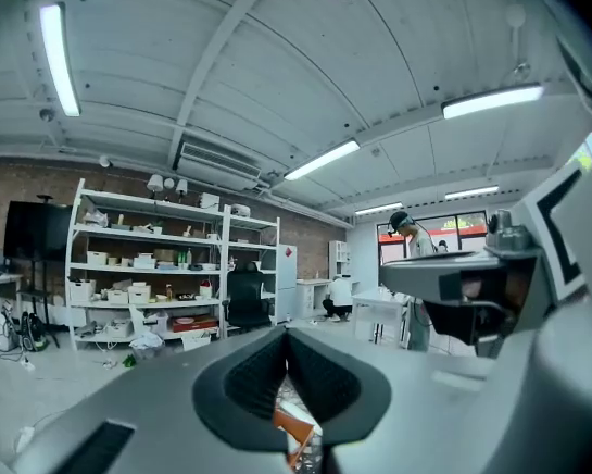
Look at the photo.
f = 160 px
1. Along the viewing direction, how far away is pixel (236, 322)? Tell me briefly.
Relative to the camera, pixel (236, 322) sits at a depth of 169.4 cm.
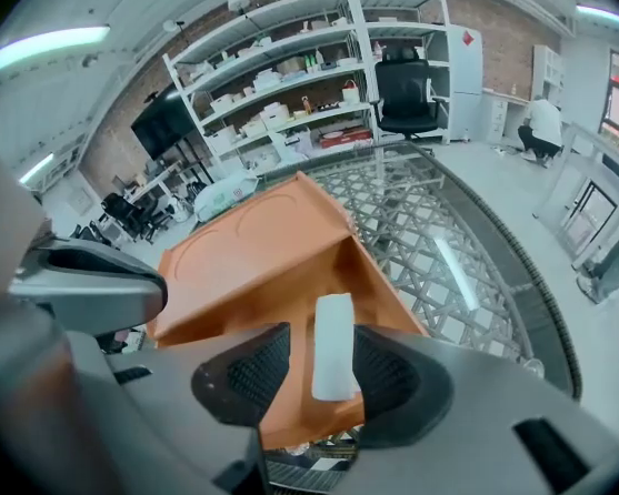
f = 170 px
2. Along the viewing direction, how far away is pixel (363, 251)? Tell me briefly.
Relative to the camera, pixel (363, 251) sits at a depth of 13.4 cm.
